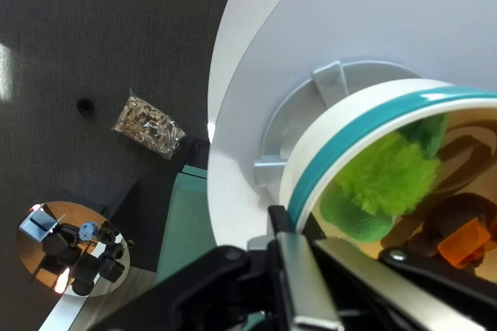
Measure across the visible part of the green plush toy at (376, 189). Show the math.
Physical size: about 6.9 cm
Opposite edges: (337, 227), (446, 123)
Apparent size = sqrt((446 - 337)^2 + (227 - 123)^2) = 151 px
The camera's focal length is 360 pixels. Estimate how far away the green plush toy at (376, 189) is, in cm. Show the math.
Depth = focal length * physical size / apparent size = 360 * 6.9 / 151 = 16.5 cm
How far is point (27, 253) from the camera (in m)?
1.463
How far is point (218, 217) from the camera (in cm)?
29.9
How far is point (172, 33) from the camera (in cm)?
140.1
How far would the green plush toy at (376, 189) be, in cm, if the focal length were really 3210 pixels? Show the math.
Depth = focal length * physical size / apparent size = 3210 * 6.9 / 151 = 146.7 cm
